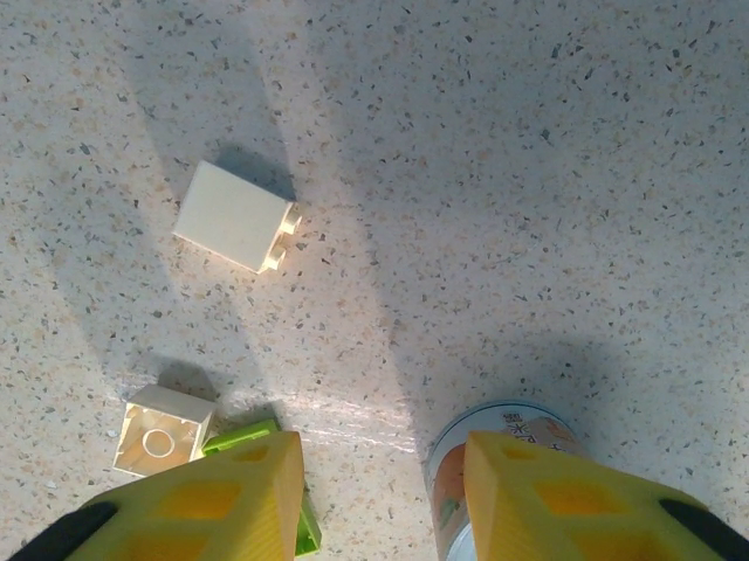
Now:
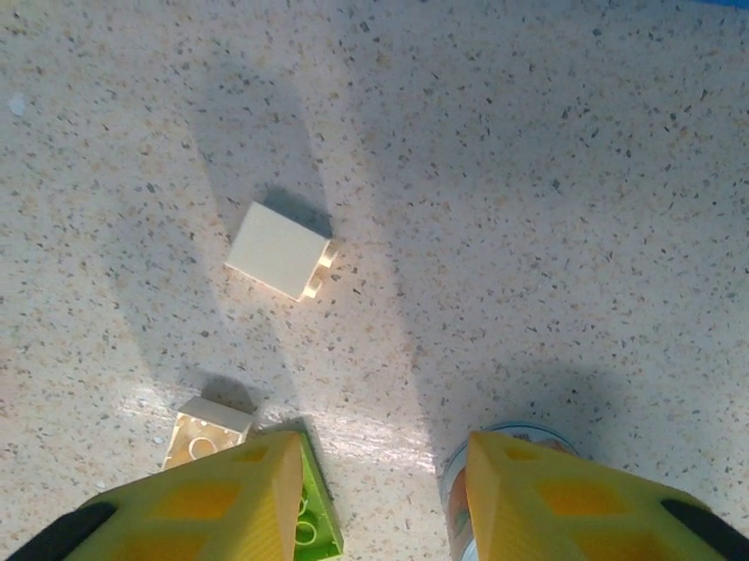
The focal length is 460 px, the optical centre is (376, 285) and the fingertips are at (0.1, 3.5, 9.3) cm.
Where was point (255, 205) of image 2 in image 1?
[205, 166]
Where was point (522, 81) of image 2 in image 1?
[506, 14]
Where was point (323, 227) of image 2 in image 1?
[285, 189]
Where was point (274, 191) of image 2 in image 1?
[227, 149]
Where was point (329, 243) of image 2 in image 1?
[291, 207]
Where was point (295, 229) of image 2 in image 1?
[253, 193]
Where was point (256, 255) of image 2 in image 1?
[209, 224]
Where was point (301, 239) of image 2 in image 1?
[259, 203]
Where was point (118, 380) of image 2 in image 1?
[62, 369]
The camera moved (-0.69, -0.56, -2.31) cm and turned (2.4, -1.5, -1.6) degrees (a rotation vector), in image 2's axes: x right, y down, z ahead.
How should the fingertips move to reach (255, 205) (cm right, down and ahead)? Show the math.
In image 1: (205, 166)
Lens distortion: small
Without the rotation = (205, 166) rotated by (-2.4, 1.5, 1.6) degrees = (223, 183)
Shift in x = 223 - 255 = -32 px
Pixels from centre = 223 - 376 = -153 px
Depth = (focal length × move right - pixels from centre × move ahead) / shift = (460 × (-0.69) - (-153) × (-2.31)) / (-32) = (-317.4 - 353.43) / (-32) = -670.83 / (-32) = 21.0 cm
Right of the camera = (x - centre x) × depth / focal length = (255 - 376) × 21.0 / 460 = -5.5 cm
Down from the camera = (y - centre y) × depth / focal length = (205 - 285) × 21.0 / 460 = -3.7 cm
Offset = (right, down, depth) - fingertips = (-5.5, -3.7, 21.0) - (0.1, 3.5, 9.3) = (-5.6, -7.2, 11.7) cm
Between the fingers? no
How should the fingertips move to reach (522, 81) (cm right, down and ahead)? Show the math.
In image 1: (506, 14)
Lens distortion: small
Without the rotation = (506, 14) rotated by (-2.4, 1.5, 1.6) degrees = (523, 41)
Shift in y = 41 - 81 = -40 px
Pixels from centre = 41 - 285 = -244 px
Depth = (focal length × move down - pixels from centre × move ahead) / shift = (460 × (-0.56) - (-244) × (-2.31)) / (-40) = (-257.6 - 563.64) / (-40) = -821.24 / (-40) = 20.5 cm
Right of the camera = (x - centre x) × depth / focal length = (522 - 376) × 20.5 / 460 = 6.5 cm
Down from the camera = (y - centre y) × depth / focal length = (81 - 285) × 20.5 / 460 = -9.1 cm
Offset = (right, down, depth) - fingertips = (6.5, -9.1, 20.5) - (0.1, 3.5, 9.3) = (6.4, -12.6, 11.2) cm
Between the fingers? no
